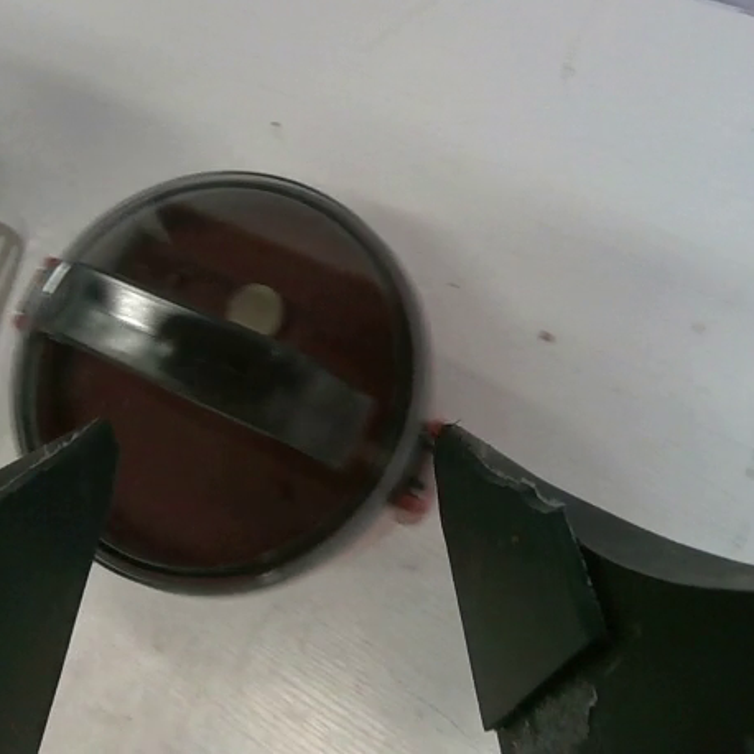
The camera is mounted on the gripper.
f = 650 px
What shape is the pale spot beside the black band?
It is roundish, like a small disc.

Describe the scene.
A round, dark reddish-brown object with a black rim and a black band across its top sits on a pale, slightly marked surface. Two dark gripper fingers reach in from the bottom of the view. Part of another object is just visible at the left edge.

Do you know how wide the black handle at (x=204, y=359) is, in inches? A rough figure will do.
Roughly 1 inch.

